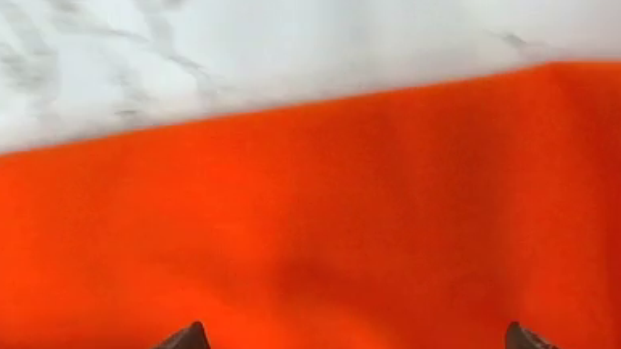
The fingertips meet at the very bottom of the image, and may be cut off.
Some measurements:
how far away is the orange cloth at [356, 246] from the camera in this shot
Answer:
19.2 cm.
